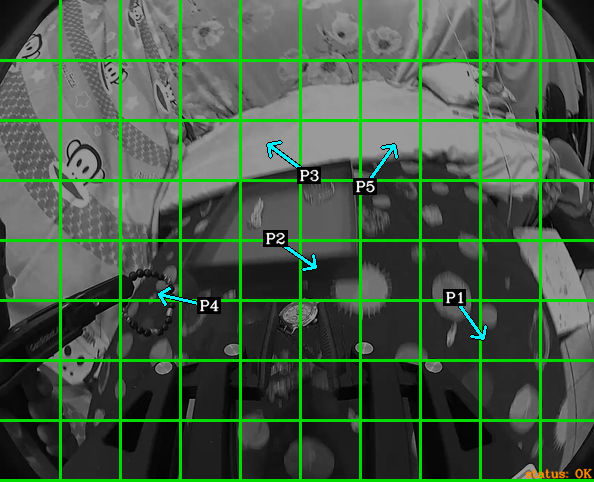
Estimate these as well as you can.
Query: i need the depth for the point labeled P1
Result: Around 165 millimeters
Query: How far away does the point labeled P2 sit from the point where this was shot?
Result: Around 253 millimeters
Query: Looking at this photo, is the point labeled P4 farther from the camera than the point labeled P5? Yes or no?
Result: No
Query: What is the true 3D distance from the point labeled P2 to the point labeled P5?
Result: Around 349 millimeters
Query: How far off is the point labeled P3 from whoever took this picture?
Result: Around 608 millimeters
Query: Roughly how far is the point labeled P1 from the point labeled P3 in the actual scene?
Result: Around 653 millimeters
